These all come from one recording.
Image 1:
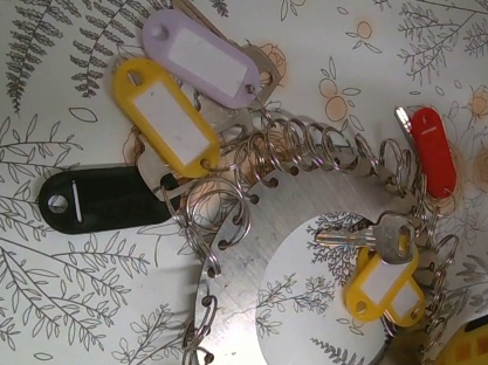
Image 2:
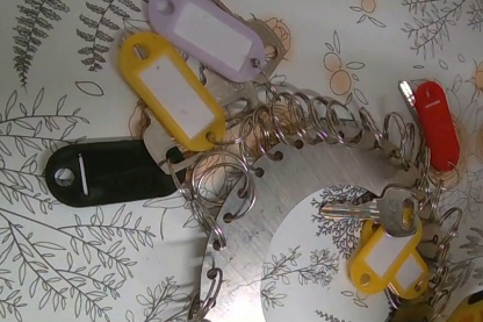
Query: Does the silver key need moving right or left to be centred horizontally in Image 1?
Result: left
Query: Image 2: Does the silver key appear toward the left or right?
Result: right
